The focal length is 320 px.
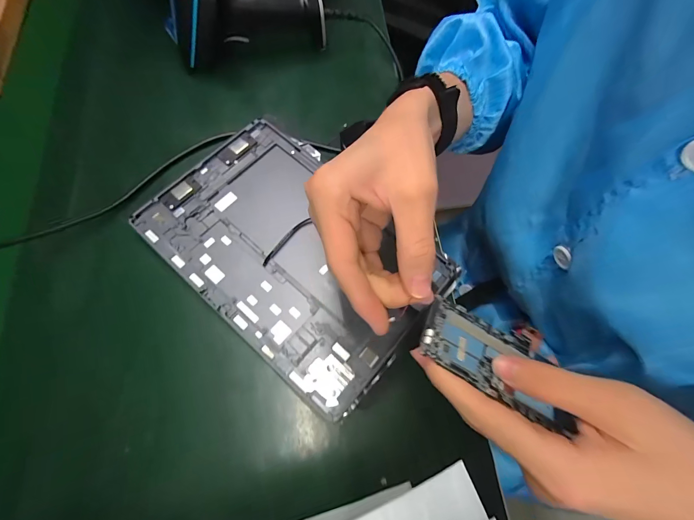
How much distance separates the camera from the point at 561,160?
23.8cm

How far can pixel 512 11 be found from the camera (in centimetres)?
27.8

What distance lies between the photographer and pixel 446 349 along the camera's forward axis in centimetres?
19.2

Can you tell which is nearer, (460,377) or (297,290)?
(460,377)

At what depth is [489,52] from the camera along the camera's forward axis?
267 millimetres

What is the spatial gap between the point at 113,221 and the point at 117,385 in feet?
0.49

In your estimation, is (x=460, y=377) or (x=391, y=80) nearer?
(x=460, y=377)

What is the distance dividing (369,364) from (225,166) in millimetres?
234

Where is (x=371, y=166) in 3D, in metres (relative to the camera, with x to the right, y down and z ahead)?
(0.014, -0.053, 0.183)

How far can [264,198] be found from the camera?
1.018 ft

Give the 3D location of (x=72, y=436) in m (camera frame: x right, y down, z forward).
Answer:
(-0.208, 0.133, 0.242)

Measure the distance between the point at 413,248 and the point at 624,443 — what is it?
0.441ft

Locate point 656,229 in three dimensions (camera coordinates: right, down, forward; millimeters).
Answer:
(170, -17, 176)

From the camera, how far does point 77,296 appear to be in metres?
0.28

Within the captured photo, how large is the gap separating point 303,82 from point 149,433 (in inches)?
15.62

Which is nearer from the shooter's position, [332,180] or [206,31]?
[332,180]

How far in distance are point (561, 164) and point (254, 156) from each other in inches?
10.69

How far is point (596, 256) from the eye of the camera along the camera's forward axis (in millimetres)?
206

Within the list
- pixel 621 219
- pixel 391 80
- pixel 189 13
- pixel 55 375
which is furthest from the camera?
pixel 391 80

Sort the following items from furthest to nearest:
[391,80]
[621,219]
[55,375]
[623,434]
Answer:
[391,80]
[55,375]
[621,219]
[623,434]

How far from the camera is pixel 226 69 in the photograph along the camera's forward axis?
37.7cm

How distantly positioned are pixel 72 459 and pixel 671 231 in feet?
1.36

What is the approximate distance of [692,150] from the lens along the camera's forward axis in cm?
15.3
